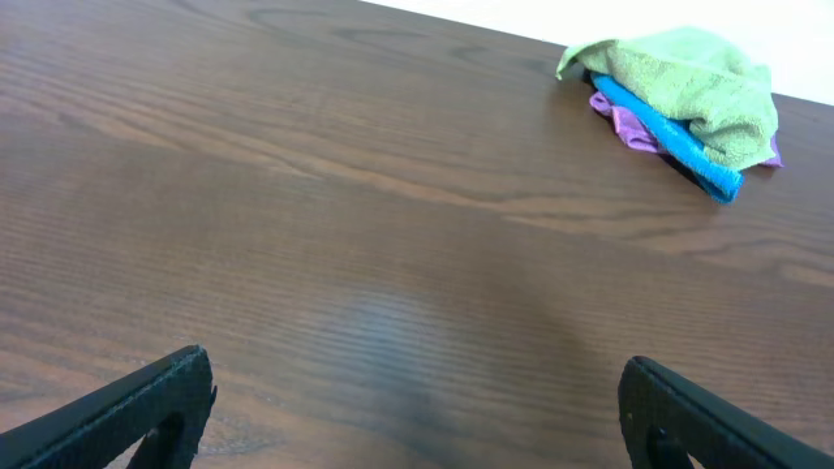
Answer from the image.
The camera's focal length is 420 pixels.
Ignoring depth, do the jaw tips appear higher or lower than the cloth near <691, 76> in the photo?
Lower

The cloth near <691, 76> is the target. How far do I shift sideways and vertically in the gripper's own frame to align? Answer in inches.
10.0 in right, 1.6 in up

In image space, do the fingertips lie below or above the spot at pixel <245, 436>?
Above

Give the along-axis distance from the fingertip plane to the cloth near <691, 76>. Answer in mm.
Roughly 343 mm

